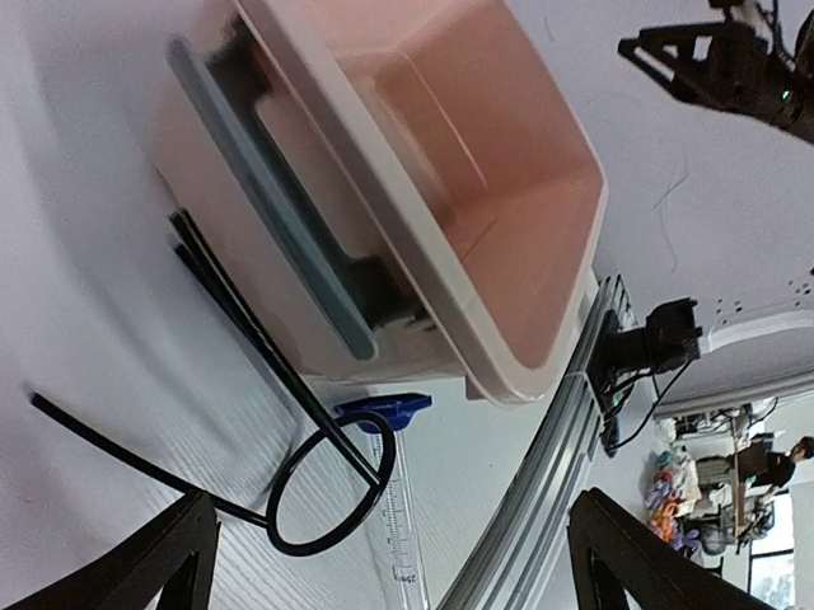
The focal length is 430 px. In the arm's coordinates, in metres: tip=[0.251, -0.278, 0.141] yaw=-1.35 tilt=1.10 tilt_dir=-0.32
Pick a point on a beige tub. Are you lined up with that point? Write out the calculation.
Beige tub: pixel (420, 120)
Where the gripper would land if lowered vertically: (192, 488)
Gap right in the picture ≈ 0.142 m
Gap up in the picture ≈ 0.324 m
Picture right, in the arm's axes = (cos(yaw), sin(yaw)) = (cos(-1.35), sin(-1.35)) = (0.219, -0.976)
Picture up, in the arm's axes = (-sin(yaw), cos(yaw)) = (0.976, 0.219)
Move = gap right × picture right + gap up × picture up = 0.142 × (0.219, -0.976) + 0.324 × (0.976, 0.219) = (0.347, -0.068) m
Goal = tip + move = (0.251, -0.278) + (0.347, -0.068) = (0.598, -0.346) m
Distance to move = √(0.347² + (-0.068)²) = 0.354 m
Lined up (within 0.02 m)? 0.354 ≥ 0.02, so no
